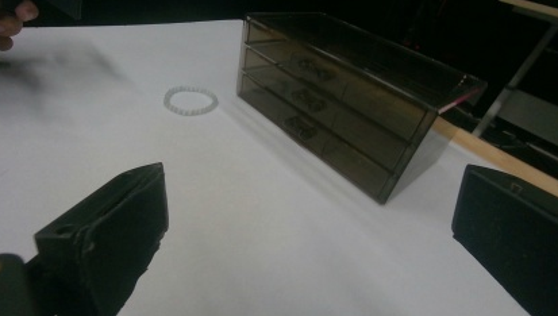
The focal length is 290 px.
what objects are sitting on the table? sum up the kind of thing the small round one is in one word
bracelet

Checking: how far is the spot at 550,300 from my camera right now? Tell me briefly.
6.3 centimeters.

distance camera the spot at 243,123
Tell me briefly.
Close to 34.4 centimeters.

I'm wondering how far the spot at 188,297 is from the drawer box at 338,103. Tell me briefly.
Looks like 20.2 centimeters.

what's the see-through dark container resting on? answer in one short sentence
it's resting on the white table.

Estimate the true distance between the spot at 172,208 and the spot at 280,127. Tell me briefly.
The distance is about 16.1 centimeters.

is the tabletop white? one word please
yes

